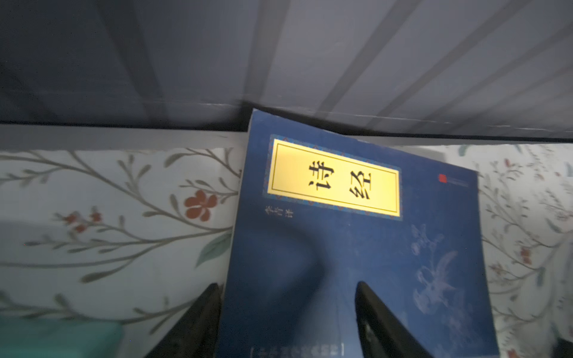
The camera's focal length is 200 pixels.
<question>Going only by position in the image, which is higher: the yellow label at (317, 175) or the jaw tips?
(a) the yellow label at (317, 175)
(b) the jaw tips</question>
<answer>a</answer>
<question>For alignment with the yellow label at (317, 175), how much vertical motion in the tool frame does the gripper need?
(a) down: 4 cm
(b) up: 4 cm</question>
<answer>b</answer>
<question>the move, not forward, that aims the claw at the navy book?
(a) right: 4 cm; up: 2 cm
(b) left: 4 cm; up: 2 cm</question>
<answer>a</answer>
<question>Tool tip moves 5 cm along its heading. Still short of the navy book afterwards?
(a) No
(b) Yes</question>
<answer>a</answer>
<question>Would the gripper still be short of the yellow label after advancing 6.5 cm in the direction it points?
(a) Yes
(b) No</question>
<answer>b</answer>
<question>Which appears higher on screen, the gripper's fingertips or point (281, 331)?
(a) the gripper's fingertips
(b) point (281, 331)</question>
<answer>a</answer>
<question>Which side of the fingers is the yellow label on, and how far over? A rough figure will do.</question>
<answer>Right: 2 cm</answer>
